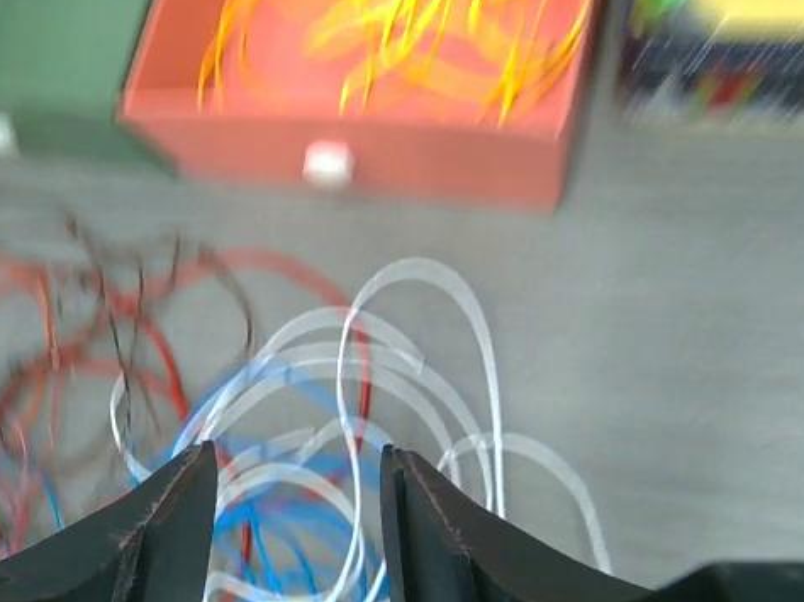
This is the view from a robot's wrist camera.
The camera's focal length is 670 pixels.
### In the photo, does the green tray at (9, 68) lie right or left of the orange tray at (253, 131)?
left

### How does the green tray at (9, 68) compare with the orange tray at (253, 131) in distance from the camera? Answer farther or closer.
farther

